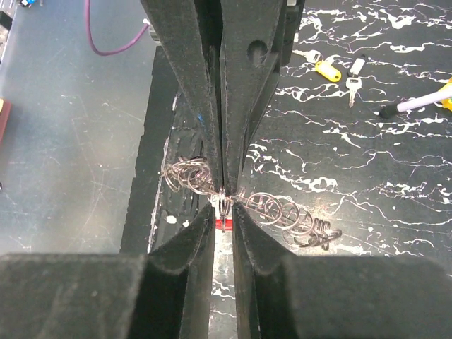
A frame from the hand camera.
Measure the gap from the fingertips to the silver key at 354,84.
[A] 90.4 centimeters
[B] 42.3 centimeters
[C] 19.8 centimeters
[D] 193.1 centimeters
B
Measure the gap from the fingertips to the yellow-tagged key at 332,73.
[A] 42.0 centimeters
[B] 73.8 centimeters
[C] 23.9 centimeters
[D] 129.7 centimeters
A
